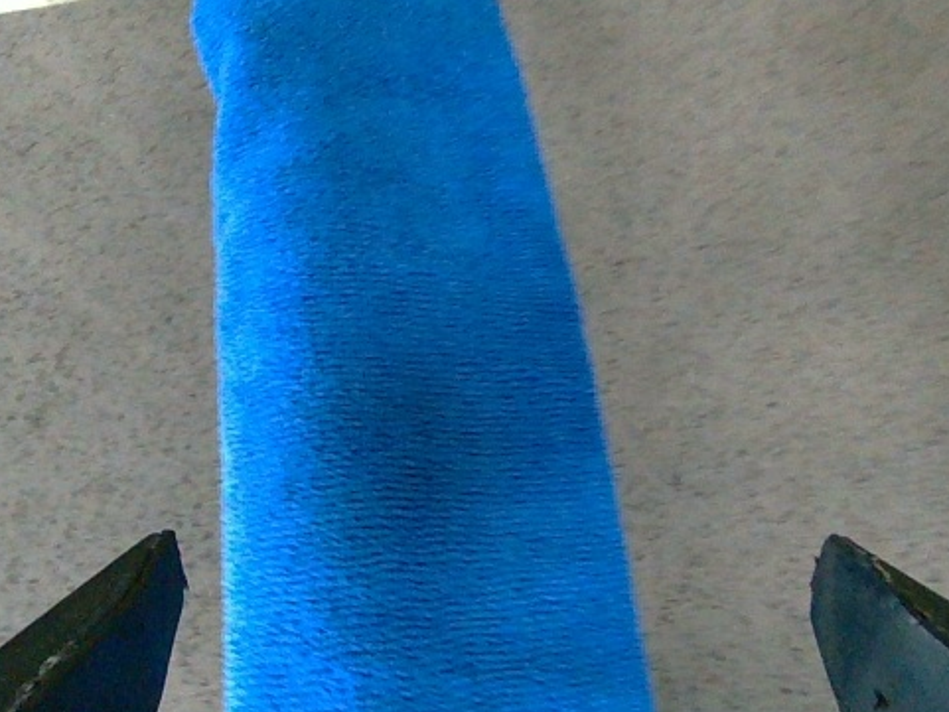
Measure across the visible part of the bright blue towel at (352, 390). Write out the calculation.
Actual size: about 9.8 cm
Opposite edges: (219, 397), (592, 380)
Apparent size = sqrt((592 - 219)^2 + (397 - 380)^2) = 373 px
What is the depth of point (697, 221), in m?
0.370
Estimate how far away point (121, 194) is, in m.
0.410
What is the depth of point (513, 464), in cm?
19.4
